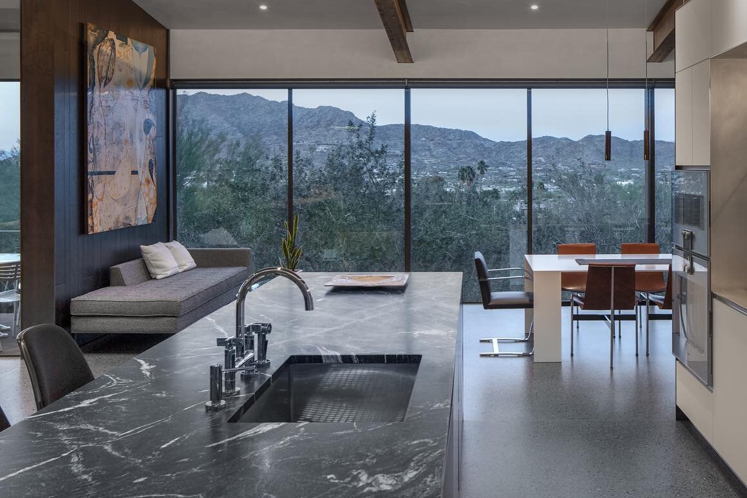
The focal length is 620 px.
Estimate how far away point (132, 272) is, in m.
5.75
